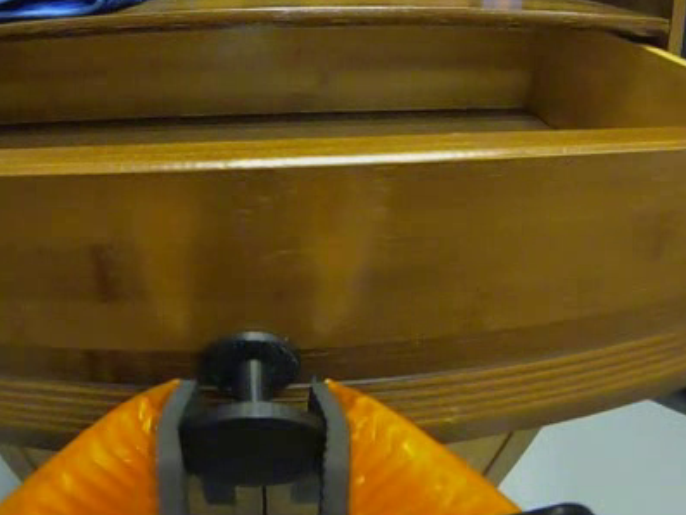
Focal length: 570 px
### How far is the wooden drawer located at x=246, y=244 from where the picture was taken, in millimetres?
132 mm

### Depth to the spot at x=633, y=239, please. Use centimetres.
15.0 cm

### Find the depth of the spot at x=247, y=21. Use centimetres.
25.4 cm

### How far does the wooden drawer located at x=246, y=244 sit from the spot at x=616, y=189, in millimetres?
98 mm

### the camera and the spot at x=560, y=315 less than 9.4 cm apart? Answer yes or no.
No

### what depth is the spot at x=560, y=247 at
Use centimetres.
14.7 cm

